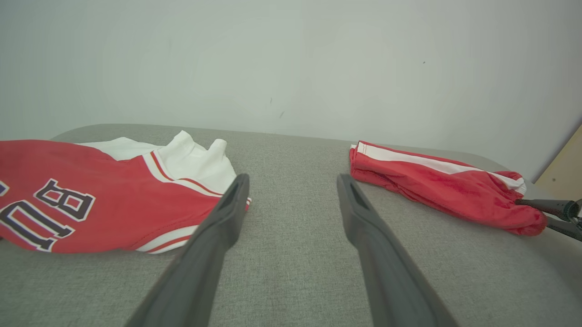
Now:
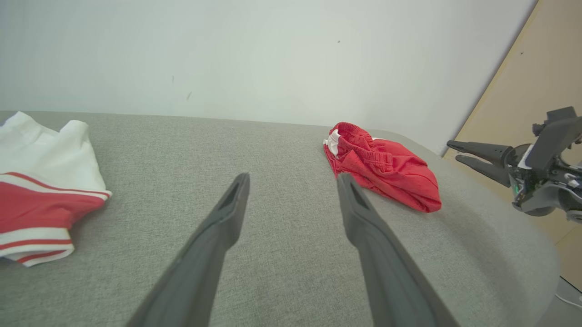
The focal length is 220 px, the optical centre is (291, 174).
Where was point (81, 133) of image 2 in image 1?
[223, 149]
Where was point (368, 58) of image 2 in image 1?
[456, 78]
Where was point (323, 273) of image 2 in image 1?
hidden
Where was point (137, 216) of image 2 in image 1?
[270, 220]
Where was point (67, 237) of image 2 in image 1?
hidden
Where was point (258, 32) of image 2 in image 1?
[348, 58]
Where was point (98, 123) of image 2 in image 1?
[223, 139]
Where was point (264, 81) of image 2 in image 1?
[348, 101]
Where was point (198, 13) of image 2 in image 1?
[298, 45]
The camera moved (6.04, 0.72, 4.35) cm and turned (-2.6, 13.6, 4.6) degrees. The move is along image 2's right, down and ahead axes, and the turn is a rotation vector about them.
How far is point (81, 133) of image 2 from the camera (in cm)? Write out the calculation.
In image 1: (223, 149)
Lens distortion: too large to triangulate
Depth ≈ 22.6 cm
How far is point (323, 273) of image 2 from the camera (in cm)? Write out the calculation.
In image 1: hidden, so can't triangulate
Depth ≈ 20.4 cm
